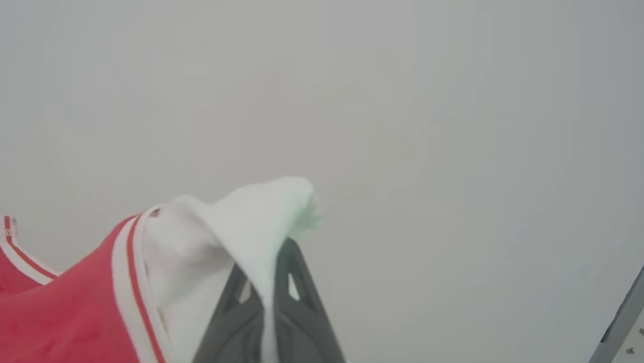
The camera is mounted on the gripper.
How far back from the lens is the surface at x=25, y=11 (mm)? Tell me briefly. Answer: Somewhere near 406 millimeters.
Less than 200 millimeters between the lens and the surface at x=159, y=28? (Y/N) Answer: N
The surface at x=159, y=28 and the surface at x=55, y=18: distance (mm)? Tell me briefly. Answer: Around 131 millimeters, point to point.
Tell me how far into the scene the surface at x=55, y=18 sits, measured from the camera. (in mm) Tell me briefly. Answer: Looks like 408 millimeters.
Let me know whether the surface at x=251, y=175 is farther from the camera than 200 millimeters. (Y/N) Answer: Y
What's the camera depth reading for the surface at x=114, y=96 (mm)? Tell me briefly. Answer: Close to 442 millimeters.
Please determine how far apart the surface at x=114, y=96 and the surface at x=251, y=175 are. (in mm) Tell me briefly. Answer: It comes to 194 millimeters.
